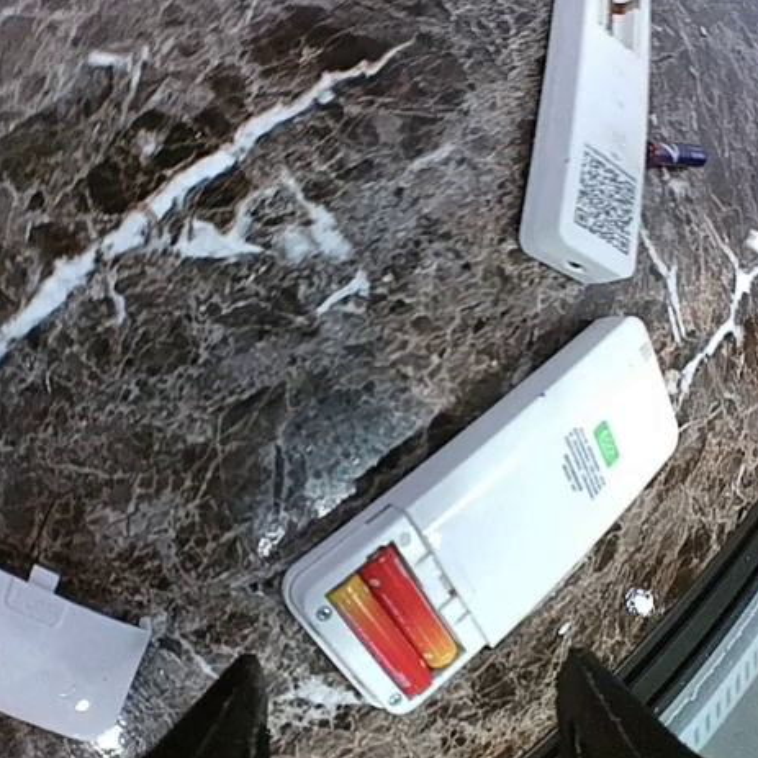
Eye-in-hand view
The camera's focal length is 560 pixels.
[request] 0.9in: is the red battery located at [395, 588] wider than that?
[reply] No.
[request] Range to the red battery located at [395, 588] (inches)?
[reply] Roughly 5.2in.
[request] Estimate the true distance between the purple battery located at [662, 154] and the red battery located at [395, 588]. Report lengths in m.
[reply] Roughly 0.184m.
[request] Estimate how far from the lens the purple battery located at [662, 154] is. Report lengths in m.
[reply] Roughly 0.193m.
